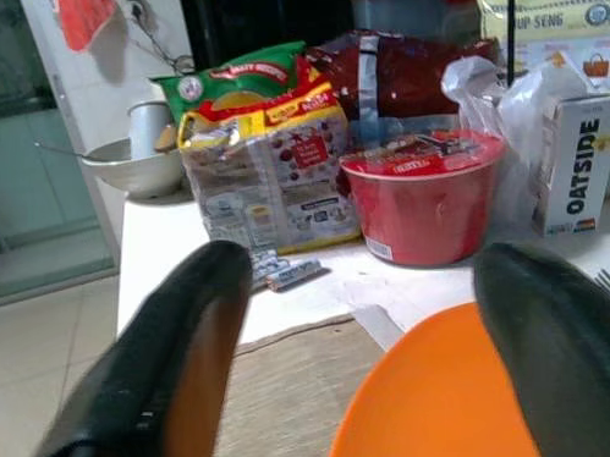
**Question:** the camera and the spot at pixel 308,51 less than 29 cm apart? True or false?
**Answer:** False

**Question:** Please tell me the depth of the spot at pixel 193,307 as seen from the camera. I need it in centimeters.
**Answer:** 7.4 cm

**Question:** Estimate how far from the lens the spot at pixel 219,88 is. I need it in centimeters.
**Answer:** 48.4 cm

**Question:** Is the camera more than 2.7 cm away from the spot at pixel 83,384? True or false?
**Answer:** True

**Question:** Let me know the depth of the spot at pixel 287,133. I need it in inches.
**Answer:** 16.1 in

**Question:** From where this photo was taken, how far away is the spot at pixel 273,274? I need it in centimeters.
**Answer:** 40.3 cm

